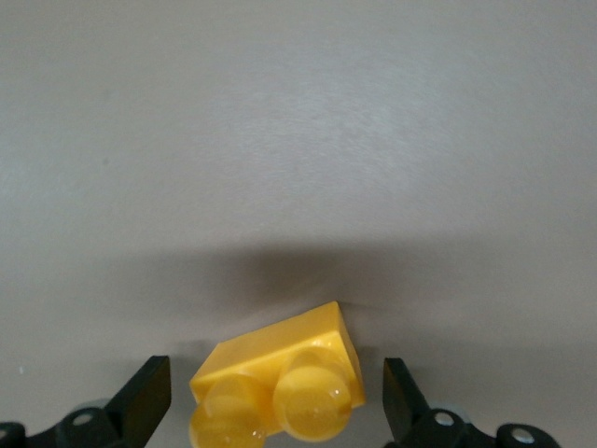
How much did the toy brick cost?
The photo doesn't show a price, so I can't tell what it cost.
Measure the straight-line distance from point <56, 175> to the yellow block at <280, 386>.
Approx. 14.5 cm.
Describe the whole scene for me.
A shiny yellow toy brick with round studs sits between two black gripper fingers near the bottom of the view. The rest of the view is a plain, light grey surface, with a soft dark shadow just beyond the brick.
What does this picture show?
It shows a yellow studded toy brick between the black fingers of a gripper, against a plain grey surface.
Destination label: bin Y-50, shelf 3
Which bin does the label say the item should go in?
The label says it should go in bin Y-50.
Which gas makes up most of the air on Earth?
Nitrogen makes up most of Earth's air.
